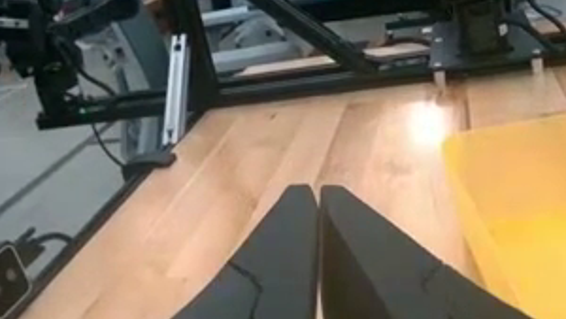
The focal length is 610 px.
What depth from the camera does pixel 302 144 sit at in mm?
655

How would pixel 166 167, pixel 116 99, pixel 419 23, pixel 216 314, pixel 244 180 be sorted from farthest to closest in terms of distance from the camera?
pixel 419 23 → pixel 116 99 → pixel 166 167 → pixel 244 180 → pixel 216 314

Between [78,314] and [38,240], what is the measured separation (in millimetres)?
92

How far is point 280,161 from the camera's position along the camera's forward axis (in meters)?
0.626

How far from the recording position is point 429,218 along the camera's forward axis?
0.471m

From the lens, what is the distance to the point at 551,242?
0.411 metres

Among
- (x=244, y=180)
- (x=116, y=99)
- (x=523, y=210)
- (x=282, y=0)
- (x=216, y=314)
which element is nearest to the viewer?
(x=216, y=314)

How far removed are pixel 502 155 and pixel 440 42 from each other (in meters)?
0.385

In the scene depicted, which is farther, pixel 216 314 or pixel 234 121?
pixel 234 121

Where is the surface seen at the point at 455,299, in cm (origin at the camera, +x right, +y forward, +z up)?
(1.8, 6.8, -1.5)

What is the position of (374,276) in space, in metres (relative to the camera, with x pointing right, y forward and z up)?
(0.011, 0.073, -0.013)

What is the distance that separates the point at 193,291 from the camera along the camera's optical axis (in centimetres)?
44.9

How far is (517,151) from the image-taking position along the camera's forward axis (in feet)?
1.419

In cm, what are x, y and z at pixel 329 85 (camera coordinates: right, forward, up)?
(5.9, 78.6, 9.6)

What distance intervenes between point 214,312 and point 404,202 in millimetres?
448

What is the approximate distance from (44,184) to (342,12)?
2.429 metres

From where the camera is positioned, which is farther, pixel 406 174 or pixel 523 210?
pixel 406 174

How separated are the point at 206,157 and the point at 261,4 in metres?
0.212

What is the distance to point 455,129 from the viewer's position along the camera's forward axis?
0.605 m

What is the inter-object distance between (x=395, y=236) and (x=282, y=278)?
0.020m

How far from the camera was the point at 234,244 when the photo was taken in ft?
1.631

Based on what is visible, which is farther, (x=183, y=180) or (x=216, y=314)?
(x=183, y=180)

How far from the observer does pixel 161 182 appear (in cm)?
64.0
